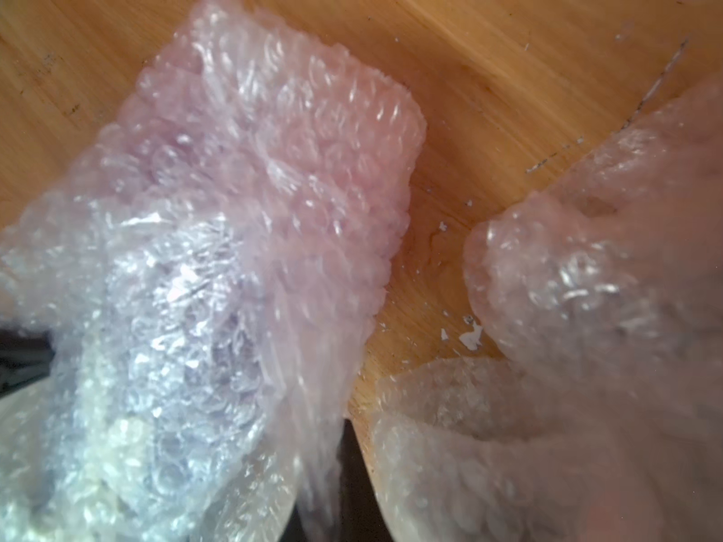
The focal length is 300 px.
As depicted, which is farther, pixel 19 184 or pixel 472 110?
pixel 19 184

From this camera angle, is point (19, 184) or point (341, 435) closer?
point (341, 435)

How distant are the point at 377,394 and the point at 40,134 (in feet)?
0.988

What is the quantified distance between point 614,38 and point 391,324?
184 mm

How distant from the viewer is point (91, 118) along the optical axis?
20.3cm

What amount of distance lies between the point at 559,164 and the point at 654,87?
57 mm

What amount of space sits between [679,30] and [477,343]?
0.594 feet

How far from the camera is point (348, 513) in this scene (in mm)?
62

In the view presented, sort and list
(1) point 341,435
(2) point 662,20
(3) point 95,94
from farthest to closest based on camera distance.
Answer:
(3) point 95,94
(2) point 662,20
(1) point 341,435

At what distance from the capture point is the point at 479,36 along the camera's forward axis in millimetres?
177

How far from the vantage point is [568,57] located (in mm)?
172

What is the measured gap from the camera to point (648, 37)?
16.8cm

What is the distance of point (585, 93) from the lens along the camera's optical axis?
0.170m

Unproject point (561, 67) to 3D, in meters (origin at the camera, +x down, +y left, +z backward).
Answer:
(-0.103, -0.107, -0.172)

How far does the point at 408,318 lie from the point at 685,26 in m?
0.198

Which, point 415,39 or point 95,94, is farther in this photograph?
point 95,94

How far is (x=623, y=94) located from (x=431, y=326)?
0.150 m

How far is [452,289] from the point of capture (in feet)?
0.564

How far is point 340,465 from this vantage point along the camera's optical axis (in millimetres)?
76

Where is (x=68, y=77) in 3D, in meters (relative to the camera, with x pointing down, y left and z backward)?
(-0.136, 0.221, -0.207)

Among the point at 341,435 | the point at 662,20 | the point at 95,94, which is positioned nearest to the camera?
the point at 341,435

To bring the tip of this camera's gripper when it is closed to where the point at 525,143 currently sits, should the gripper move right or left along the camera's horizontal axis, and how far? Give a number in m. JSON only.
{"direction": "right", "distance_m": 0.096}

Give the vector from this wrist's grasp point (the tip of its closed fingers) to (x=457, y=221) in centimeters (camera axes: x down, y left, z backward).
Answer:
(-7.4, -6.0, -7.7)

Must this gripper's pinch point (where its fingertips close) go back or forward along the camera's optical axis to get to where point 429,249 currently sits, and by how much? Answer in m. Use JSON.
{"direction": "forward", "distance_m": 0.078}

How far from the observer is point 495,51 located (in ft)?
0.576

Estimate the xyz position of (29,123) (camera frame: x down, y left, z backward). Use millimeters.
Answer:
(-106, 256, -210)

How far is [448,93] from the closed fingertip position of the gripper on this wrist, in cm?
17.4
